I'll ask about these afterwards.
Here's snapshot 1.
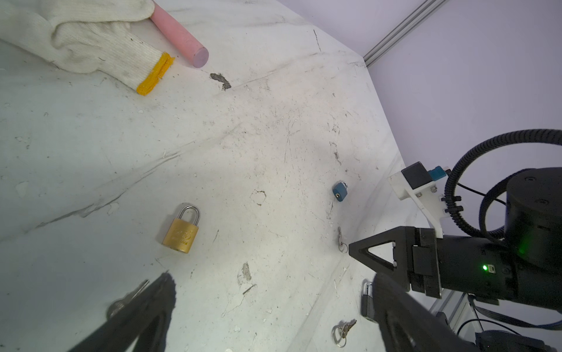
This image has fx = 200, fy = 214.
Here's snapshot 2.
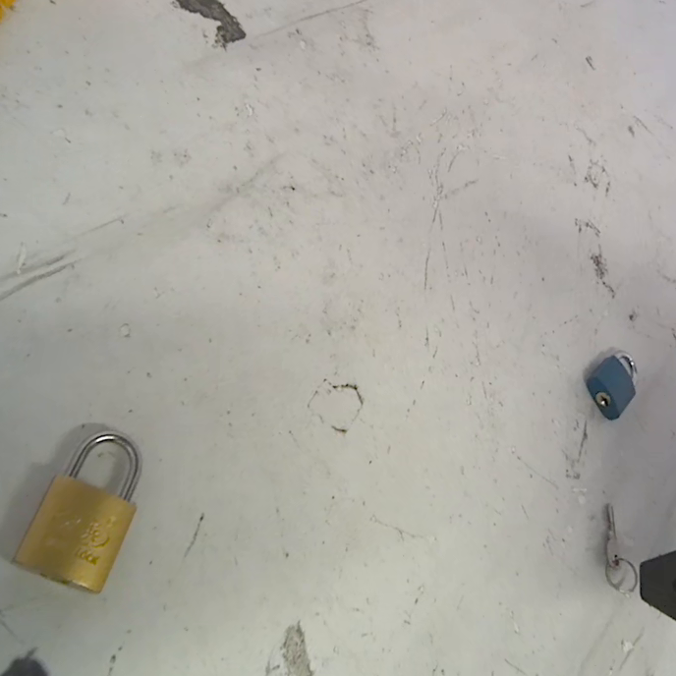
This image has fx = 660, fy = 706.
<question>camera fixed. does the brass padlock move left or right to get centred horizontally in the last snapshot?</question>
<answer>right</answer>
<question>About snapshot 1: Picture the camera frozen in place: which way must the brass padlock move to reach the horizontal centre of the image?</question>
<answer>right</answer>
